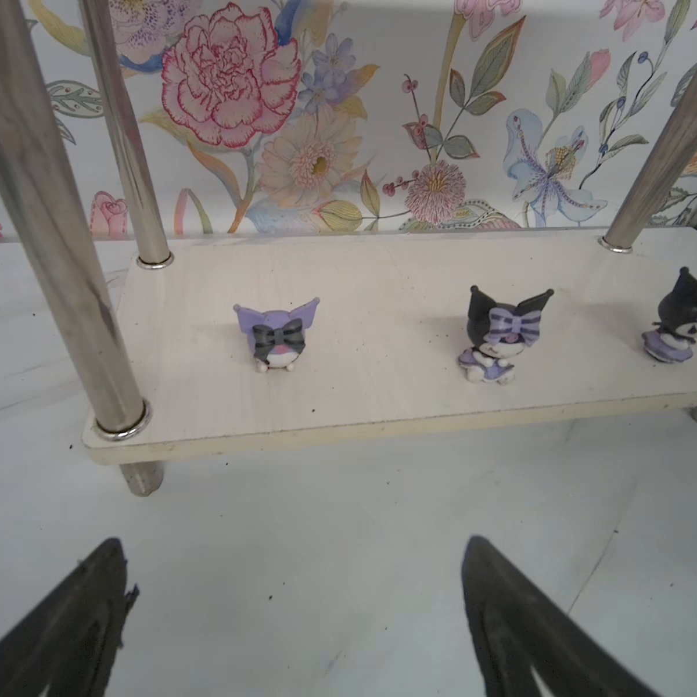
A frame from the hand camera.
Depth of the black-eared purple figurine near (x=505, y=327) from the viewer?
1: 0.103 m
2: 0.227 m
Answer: 2
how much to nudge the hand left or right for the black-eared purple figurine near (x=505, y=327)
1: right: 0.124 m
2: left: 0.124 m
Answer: 1
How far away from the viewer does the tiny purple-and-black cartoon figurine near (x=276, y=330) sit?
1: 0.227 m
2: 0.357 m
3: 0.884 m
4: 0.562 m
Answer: 1
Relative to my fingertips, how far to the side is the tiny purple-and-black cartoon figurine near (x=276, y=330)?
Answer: left: 0.009 m
